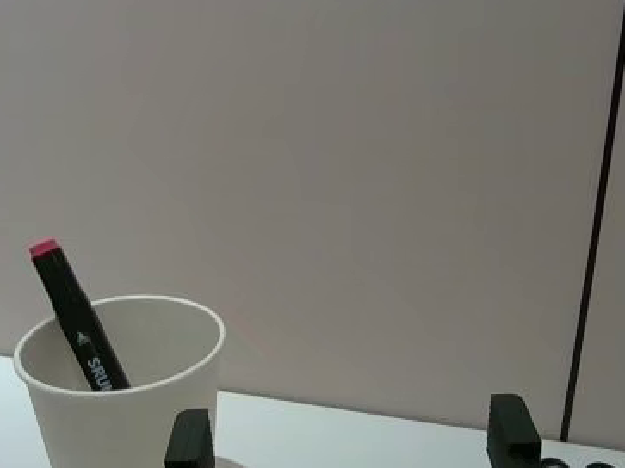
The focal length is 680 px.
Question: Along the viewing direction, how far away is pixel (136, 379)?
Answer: Roughly 35.1 centimetres.

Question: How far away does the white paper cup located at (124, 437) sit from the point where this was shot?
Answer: Roughly 27.7 centimetres.

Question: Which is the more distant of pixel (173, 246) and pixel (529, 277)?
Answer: Pixel (173, 246).

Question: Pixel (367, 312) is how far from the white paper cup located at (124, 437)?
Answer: Roughly 18.5 centimetres.

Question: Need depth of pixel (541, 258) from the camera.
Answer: Roughly 37.8 centimetres.

